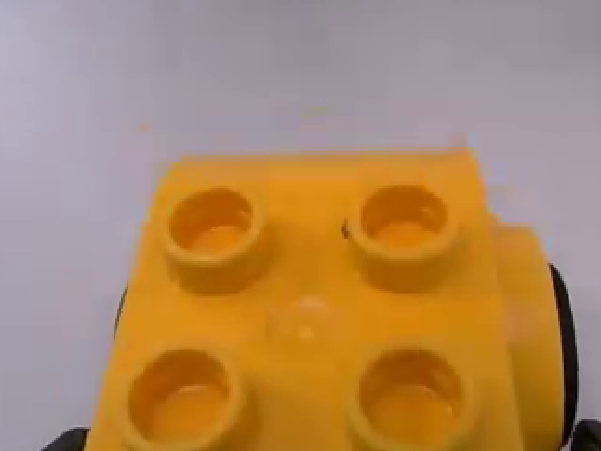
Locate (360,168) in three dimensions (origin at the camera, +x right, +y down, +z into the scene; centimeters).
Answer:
(0.6, -0.6, 7.1)

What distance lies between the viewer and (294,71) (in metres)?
0.174

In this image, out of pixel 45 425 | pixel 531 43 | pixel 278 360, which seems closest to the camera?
pixel 278 360

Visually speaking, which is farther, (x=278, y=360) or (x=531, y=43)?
(x=531, y=43)

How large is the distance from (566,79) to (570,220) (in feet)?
0.139

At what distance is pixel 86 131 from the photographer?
0.554 ft

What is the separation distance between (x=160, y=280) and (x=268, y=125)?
101mm

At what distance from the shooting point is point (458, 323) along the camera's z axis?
60mm

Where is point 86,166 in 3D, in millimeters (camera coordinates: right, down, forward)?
(-47, -13, 161)

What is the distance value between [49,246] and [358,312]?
0.333ft

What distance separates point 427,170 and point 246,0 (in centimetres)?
14.2

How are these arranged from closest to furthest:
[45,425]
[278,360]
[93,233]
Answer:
[278,360], [45,425], [93,233]

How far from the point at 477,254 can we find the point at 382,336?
0.012 meters

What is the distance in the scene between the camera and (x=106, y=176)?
0.519 ft

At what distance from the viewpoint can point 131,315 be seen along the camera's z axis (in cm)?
6.4

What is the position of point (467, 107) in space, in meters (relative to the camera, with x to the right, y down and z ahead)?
(0.037, -0.026, 0.159)

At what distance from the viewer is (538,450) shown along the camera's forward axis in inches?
2.86

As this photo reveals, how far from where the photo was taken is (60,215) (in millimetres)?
152

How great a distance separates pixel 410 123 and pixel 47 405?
0.297 ft

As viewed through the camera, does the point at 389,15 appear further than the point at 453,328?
Yes

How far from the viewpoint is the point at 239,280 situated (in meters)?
0.064

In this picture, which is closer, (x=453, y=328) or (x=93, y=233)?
(x=453, y=328)

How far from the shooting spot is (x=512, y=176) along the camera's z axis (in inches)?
5.69
